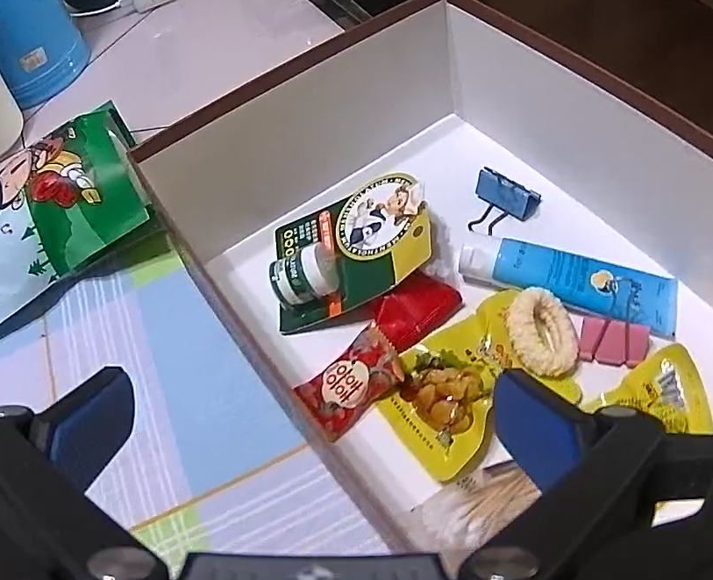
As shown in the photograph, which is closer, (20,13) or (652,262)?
(652,262)

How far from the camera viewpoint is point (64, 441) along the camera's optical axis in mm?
100

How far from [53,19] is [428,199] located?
445 mm

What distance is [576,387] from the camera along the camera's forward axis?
354 mm

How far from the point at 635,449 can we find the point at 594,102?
12.47 inches

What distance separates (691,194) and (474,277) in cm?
14.2

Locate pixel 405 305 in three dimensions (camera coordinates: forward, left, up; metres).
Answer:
(0.386, -0.029, -0.009)

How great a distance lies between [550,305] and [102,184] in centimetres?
30.4

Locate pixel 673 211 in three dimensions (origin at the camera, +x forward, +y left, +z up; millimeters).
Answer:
(352, -188, 42)

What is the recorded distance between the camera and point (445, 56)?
1.486ft

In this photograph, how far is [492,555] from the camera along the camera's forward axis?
0.213 feet

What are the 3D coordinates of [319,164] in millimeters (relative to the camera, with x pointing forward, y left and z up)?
(449, 25, 87)

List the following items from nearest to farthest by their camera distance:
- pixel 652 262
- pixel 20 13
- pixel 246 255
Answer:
pixel 652 262 < pixel 246 255 < pixel 20 13

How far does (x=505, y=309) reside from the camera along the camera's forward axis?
14.96 inches

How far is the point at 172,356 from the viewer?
0.411m

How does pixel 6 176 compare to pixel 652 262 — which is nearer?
pixel 652 262

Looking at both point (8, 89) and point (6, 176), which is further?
point (8, 89)

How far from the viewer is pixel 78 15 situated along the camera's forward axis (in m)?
0.698

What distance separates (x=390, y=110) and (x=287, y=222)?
0.109m

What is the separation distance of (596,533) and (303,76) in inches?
14.37

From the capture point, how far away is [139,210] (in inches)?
16.87

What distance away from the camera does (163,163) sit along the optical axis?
0.368 metres

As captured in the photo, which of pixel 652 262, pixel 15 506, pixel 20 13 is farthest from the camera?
pixel 20 13
